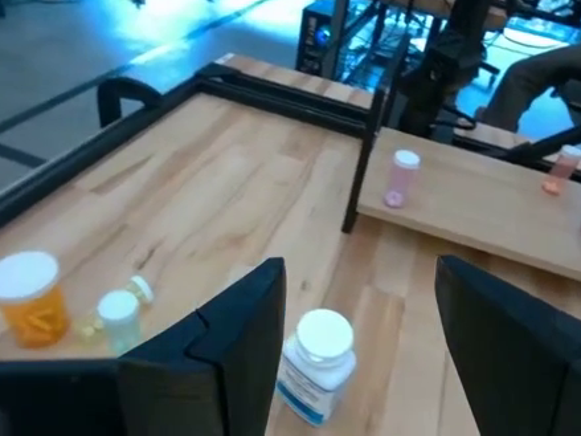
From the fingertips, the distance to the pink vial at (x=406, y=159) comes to thirty-five centimetres.
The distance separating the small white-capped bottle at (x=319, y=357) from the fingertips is nineteen centimetres.
